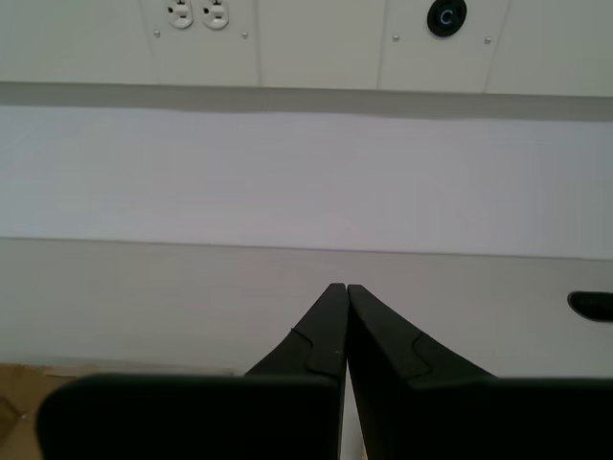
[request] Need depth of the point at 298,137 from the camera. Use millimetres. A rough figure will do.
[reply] 515 millimeters.
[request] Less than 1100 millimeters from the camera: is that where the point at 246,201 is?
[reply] Yes.
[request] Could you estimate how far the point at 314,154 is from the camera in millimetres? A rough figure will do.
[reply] 532 millimeters.
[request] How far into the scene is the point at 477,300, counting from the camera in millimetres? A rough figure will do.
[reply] 577 millimeters.
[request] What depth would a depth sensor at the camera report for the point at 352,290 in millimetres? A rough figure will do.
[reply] 99 millimeters.
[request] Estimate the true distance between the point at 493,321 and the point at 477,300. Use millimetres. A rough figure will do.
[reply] 41 millimeters.
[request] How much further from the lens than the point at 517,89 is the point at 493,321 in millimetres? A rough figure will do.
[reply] 122 millimeters.
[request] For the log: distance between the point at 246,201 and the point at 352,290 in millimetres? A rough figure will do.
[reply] 508 millimeters.
